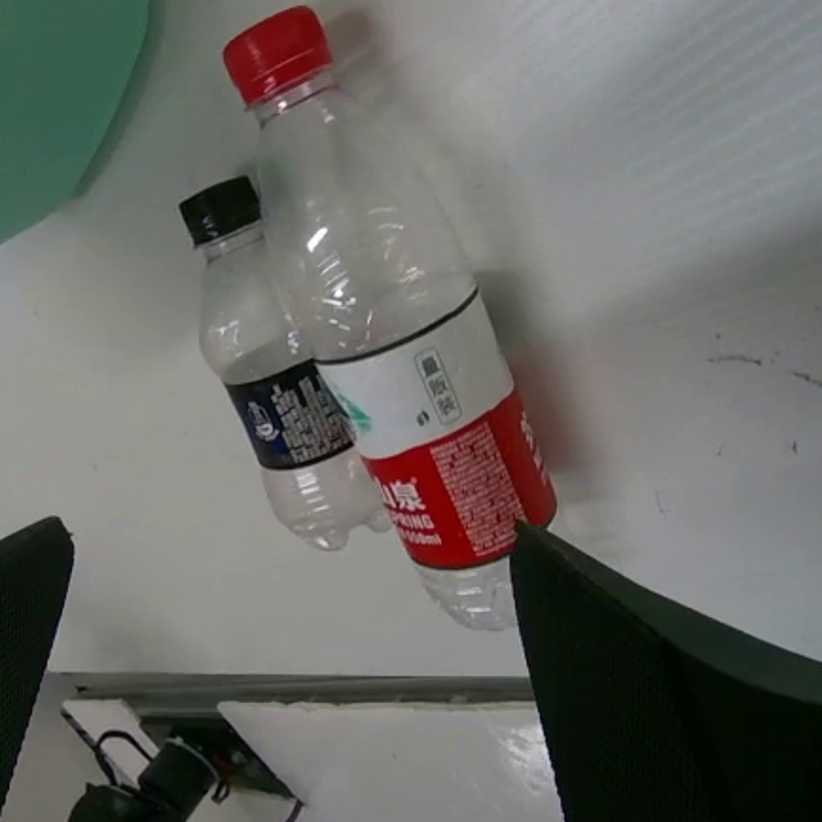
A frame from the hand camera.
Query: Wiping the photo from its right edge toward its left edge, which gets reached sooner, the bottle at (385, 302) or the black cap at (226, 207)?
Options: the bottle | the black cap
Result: the bottle
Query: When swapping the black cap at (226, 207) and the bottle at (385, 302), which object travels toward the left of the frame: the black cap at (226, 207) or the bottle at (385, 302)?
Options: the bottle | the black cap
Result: the bottle
